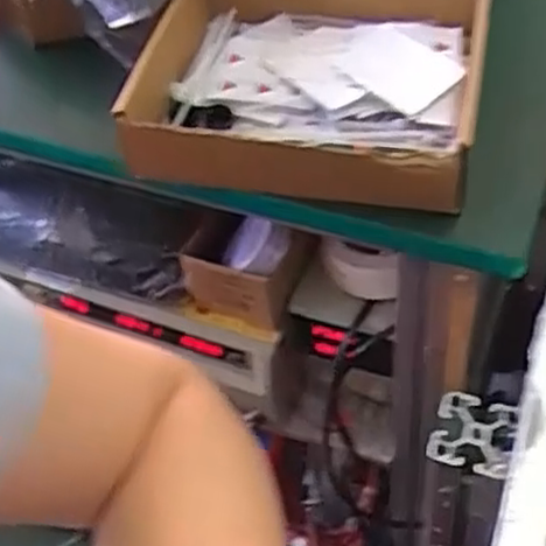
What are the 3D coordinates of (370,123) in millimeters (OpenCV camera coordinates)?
(64, -98, 543)

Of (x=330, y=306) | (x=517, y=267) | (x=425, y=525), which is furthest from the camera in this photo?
(x=425, y=525)

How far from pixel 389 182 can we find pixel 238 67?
0.162 meters

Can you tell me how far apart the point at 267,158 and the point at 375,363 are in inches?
12.67

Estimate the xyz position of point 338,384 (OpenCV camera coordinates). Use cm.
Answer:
(6.2, 10.4, 79.2)

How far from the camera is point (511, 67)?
703 millimetres

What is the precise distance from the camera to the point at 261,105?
0.554 m

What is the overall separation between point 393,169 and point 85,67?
0.294 metres

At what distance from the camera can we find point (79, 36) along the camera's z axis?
2.054ft

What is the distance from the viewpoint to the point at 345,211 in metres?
0.513

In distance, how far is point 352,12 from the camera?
603 millimetres

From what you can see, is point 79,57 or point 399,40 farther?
point 79,57

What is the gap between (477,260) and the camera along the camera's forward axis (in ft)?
1.600

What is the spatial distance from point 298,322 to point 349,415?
118 millimetres

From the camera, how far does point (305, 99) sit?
1.812 ft

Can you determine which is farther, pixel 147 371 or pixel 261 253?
pixel 261 253

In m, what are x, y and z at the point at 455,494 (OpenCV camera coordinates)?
(0.096, 0.115, 0.445)

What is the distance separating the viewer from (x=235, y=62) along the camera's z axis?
0.584m

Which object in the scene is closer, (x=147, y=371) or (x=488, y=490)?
(x=147, y=371)

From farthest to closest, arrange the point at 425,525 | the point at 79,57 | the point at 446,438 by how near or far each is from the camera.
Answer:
the point at 425,525 → the point at 79,57 → the point at 446,438

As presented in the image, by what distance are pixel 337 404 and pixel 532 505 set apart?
1.387ft

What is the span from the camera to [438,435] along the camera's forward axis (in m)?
0.429

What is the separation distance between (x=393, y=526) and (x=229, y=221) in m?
0.365
